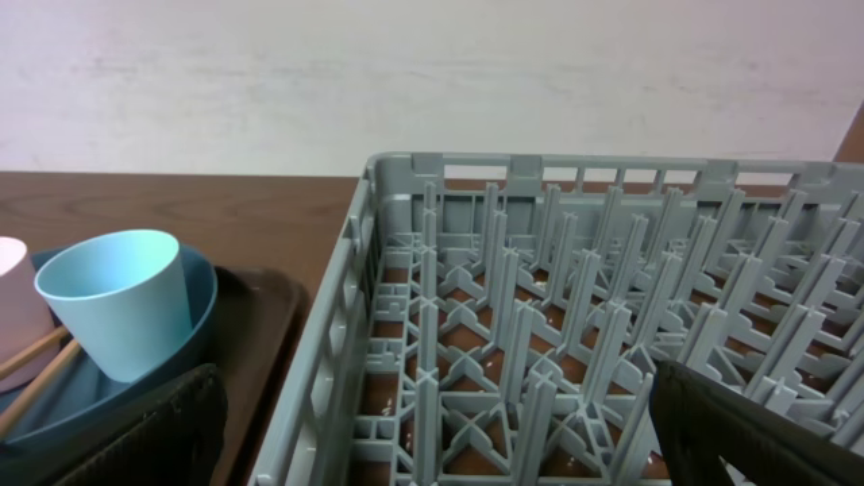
- hmm, the pink cup near <24, 315>... left of my hand or right?
- Left
- Distance from the end of the fingers to the blue plate near <83, 393>, please. I need it in millimeters.
- 305 mm
- Ignoring left-right and up-down, how far ahead of the fingers along the gripper's pointing direction is the pink cup near <24, 315>? I need it in millimeters.
- 157 mm
